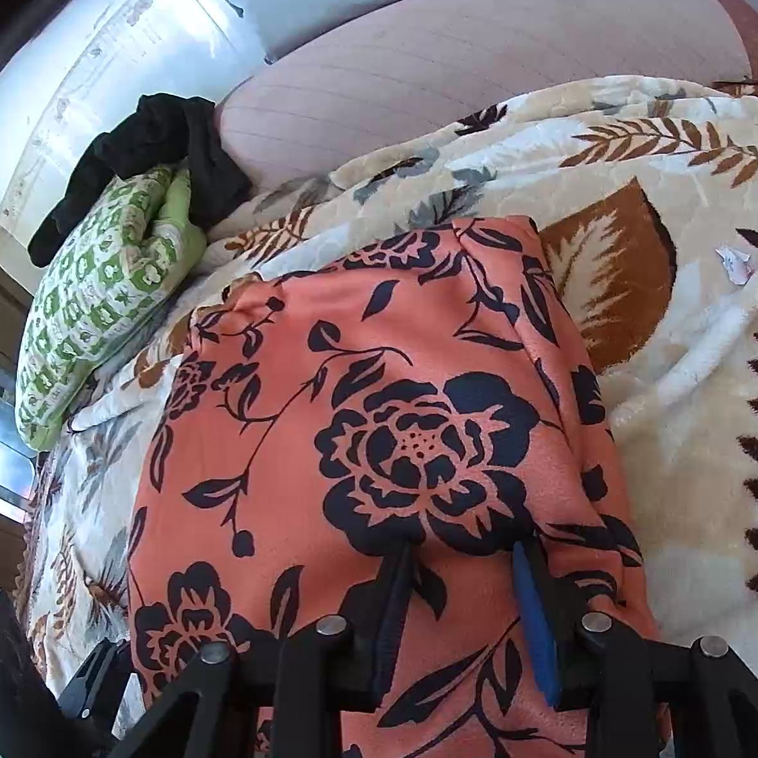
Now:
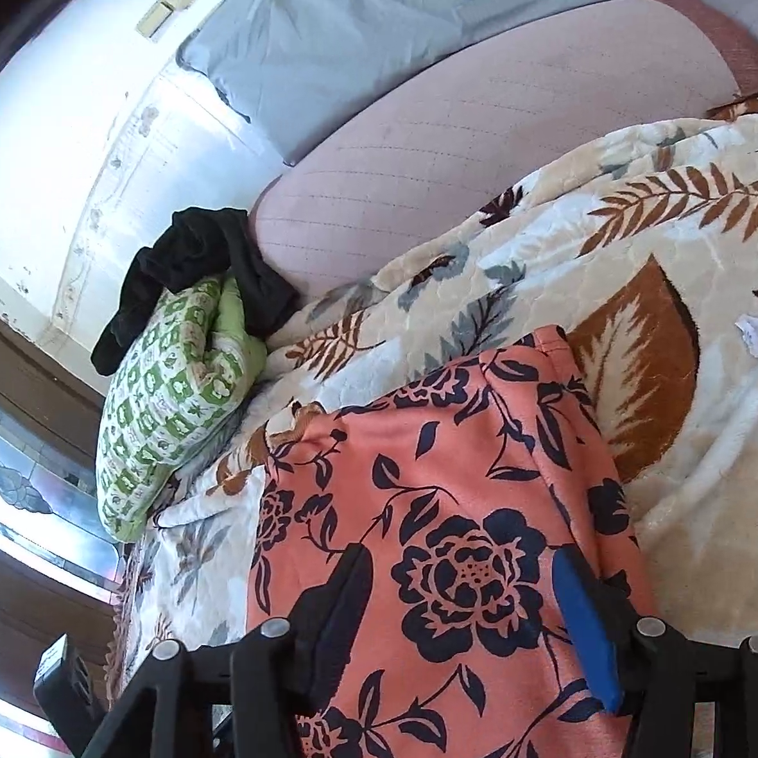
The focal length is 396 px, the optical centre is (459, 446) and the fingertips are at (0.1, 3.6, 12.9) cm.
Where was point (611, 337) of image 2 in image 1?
[582, 241]
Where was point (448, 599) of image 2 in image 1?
[383, 474]
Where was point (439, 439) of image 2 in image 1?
[396, 298]
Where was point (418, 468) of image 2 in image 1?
[365, 329]
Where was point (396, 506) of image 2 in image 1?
[332, 367]
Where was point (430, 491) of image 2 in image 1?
[376, 354]
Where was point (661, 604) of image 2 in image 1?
[632, 510]
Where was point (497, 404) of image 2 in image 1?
[472, 270]
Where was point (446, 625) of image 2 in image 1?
[383, 510]
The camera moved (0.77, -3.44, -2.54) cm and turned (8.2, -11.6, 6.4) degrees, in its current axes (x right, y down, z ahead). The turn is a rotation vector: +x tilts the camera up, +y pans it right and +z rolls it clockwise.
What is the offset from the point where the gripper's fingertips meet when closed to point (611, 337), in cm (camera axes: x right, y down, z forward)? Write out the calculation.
Same point in image 1: (582, 241)
Lens distortion: too large to triangulate
Depth ≈ 22.7 cm
Right of the camera ≈ 9.5 cm
Down from the camera ≈ -6.7 cm
From the fingertips = (right, down, depth) - fingertips = (9.5, -6.7, 22.7) - (0.1, 3.6, 12.9) = (9.4, -10.3, 9.8) cm
Between the fingers? no
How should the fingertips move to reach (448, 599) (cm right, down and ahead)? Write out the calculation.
Same point in image 1: (383, 474)
Lens distortion: too large to triangulate
Depth ≈ 15.8 cm
Right of the camera ≈ -0.4 cm
Down from the camera ≈ 6.5 cm
From the fingertips = (right, down, depth) - fingertips = (-0.4, 6.5, 15.8) - (0.1, 3.6, 12.9) = (-0.5, 2.9, 2.9) cm
Between the fingers? no
